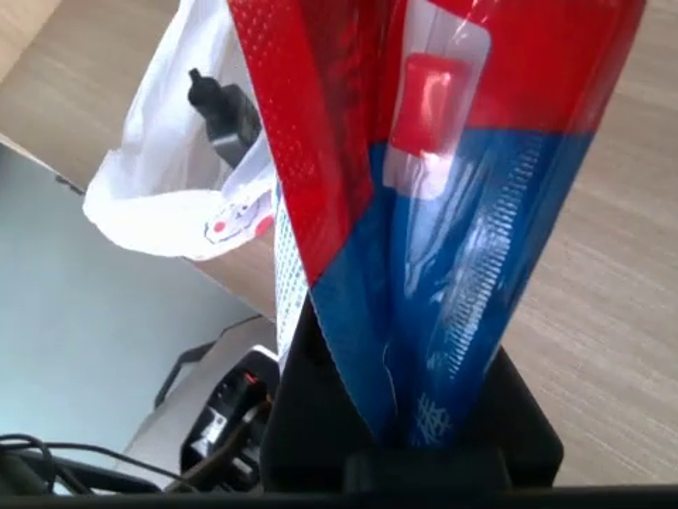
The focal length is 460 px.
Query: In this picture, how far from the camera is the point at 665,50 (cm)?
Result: 43.8
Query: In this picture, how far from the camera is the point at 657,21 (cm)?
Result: 44.8
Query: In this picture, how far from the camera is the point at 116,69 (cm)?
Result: 62.9
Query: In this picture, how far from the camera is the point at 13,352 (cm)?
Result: 142.9
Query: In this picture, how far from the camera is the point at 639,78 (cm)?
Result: 43.8
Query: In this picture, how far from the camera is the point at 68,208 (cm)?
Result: 155.7
